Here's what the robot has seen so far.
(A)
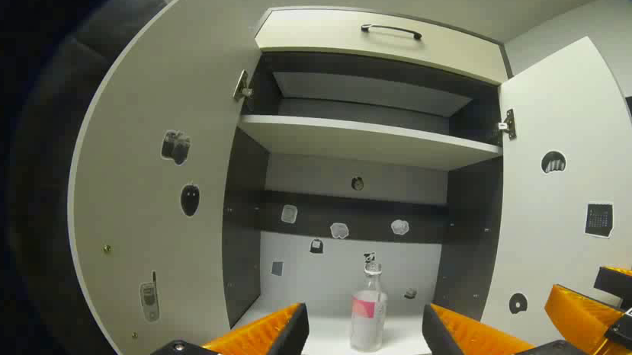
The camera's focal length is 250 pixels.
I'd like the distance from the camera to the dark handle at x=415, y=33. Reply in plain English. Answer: The dark handle at x=415, y=33 appears at a camera distance of 35.0 cm.
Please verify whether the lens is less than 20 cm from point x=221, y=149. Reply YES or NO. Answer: NO
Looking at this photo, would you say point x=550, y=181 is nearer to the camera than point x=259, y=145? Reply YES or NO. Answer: YES
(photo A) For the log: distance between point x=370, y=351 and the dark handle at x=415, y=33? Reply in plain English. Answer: As the crow flies, point x=370, y=351 to the dark handle at x=415, y=33 is 65.7 cm.
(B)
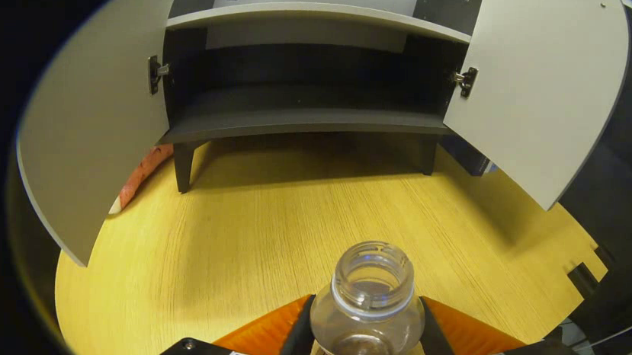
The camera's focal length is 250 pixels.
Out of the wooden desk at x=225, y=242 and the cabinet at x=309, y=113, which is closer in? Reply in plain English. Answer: Out of the wooden desk at x=225, y=242 and the cabinet at x=309, y=113, closest to the camera is the wooden desk.
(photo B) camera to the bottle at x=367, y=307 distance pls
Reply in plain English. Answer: The distance from the camera to the bottle at x=367, y=307 is 8.8 cm.
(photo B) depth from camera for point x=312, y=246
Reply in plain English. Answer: Seen from the camera, point x=312, y=246 lies at a depth of 29.0 cm.
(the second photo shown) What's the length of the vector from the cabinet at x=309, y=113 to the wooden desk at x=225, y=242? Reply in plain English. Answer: The distance of the cabinet at x=309, y=113 from the wooden desk at x=225, y=242 is about 23.0 cm.
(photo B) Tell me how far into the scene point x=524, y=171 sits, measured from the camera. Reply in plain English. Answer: Point x=524, y=171 is at a depth of 20.8 cm.
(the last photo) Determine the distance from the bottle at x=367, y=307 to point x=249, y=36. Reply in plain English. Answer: Going straight from the bottle at x=367, y=307 to point x=249, y=36 covers 58.2 cm.
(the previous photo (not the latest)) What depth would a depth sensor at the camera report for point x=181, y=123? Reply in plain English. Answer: The camera is separated from point x=181, y=123 by 22.5 cm.
